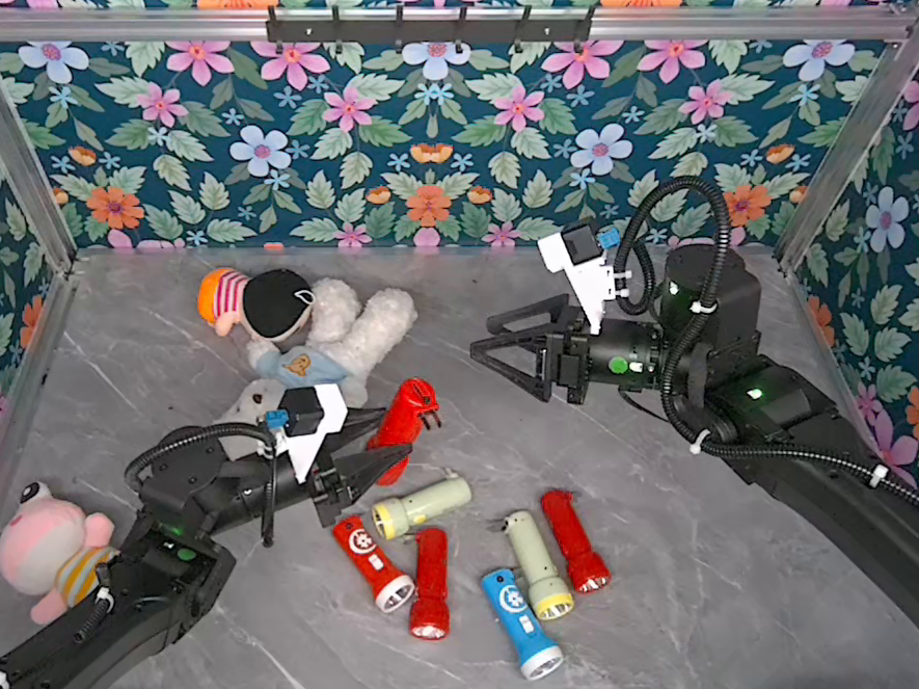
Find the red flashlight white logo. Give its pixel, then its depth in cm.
(393, 591), 84.4 cm
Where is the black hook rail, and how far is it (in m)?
(332, 31), 0.935 m
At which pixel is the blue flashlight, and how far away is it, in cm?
(540, 659), 79.6 cm
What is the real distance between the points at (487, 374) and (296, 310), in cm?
28.4
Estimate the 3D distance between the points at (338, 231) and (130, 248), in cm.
34.8
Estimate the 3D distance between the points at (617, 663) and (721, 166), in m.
0.72
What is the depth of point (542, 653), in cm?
79.9
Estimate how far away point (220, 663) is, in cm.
84.3
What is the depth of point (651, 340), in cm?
62.4
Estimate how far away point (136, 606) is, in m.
0.56
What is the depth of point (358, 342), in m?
1.00
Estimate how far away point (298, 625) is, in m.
0.86
